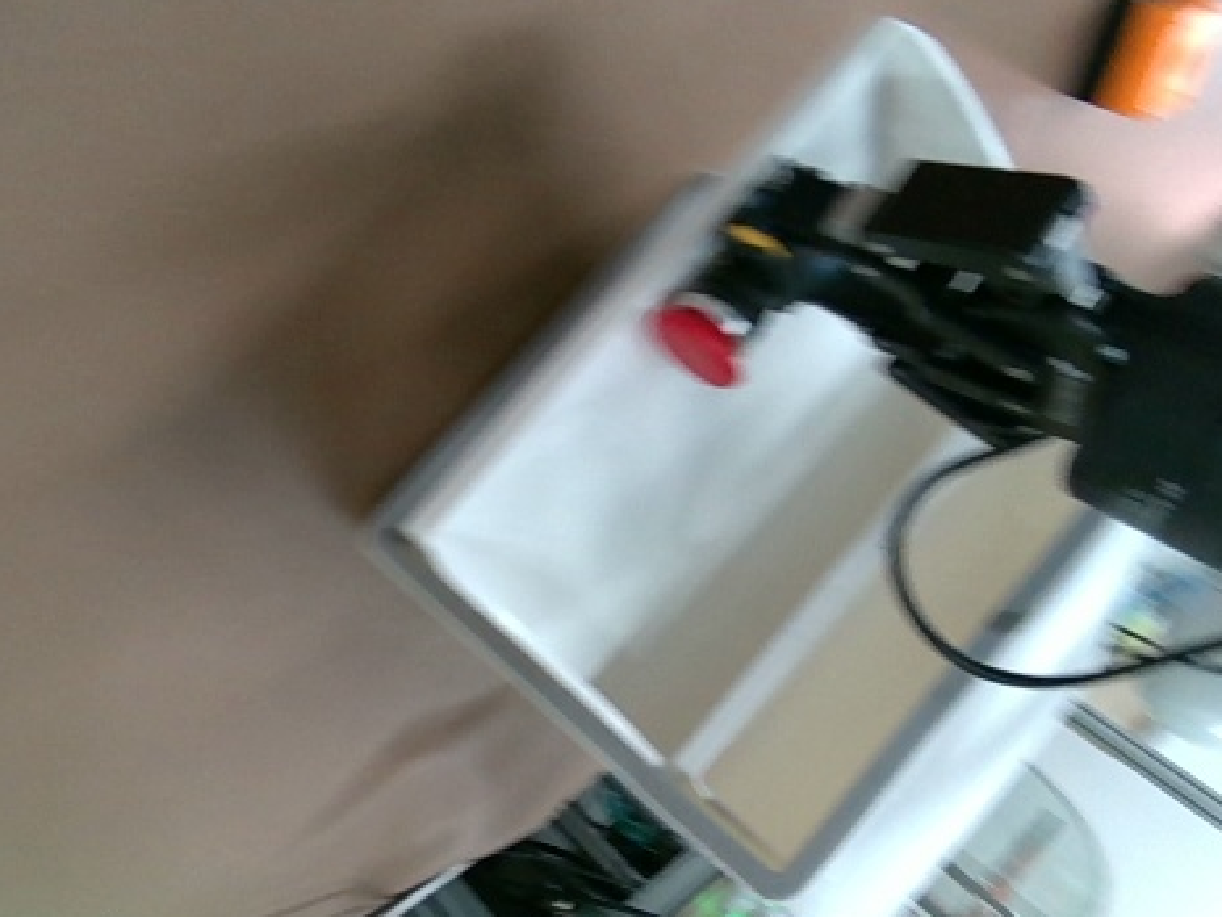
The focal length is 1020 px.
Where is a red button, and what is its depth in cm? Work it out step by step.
Position in the image: (687, 329)
Opposite edges: (658, 310), (738, 374)
Size in pixels = sqrt((738 - 658)^2 + (374 - 310)^2) = 102 px
Actual size: about 3.8 cm
Distance = focal length * actual size / size in pixels = 1020 * 3.8 / 102 = 38.0 cm
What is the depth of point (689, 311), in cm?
36.6
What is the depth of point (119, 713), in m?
0.512
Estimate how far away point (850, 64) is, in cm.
39.7
